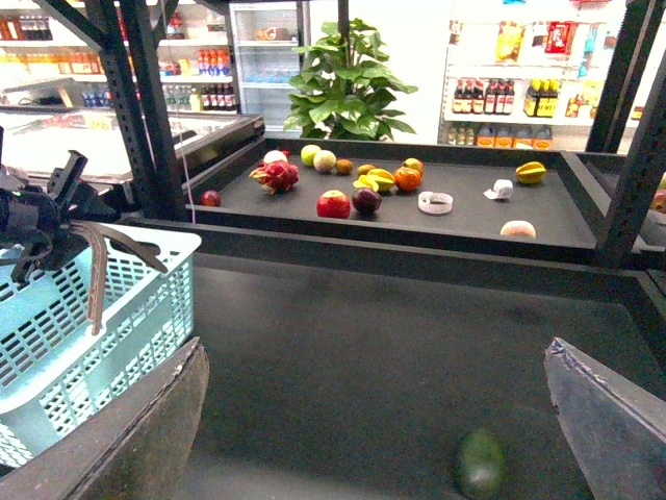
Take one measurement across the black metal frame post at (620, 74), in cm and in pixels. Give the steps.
Real size ≈ 11.4 cm
Opposite edges: (609, 71), (640, 80)
Size in the image = √((640 − 609)² + (80 − 71)²) = 32 px
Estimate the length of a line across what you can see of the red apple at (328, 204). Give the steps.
Real size ≈ 9.2 cm
Opposite edges: (316, 204), (350, 204)
Size in the image = 350 − 316 = 34 px
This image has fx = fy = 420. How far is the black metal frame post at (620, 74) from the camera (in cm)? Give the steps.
Depth = focal length × real size / size in the image = 420 × 11.4 / 32 = 149.6 cm
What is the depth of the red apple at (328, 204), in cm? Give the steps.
Depth = focal length × real size / size in the image = 420 × 9.2 / 34 = 113.6 cm
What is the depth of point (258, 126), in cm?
168.9
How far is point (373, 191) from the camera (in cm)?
119.3
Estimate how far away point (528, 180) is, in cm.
137.2
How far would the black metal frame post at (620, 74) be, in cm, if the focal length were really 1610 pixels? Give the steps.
Depth = focal length × real size / size in the image = 1610 × 11.4 / 32 = 573.6 cm
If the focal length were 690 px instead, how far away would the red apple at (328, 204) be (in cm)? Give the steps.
Depth = focal length × real size / size in the image = 690 × 9.2 / 34 = 186.7 cm
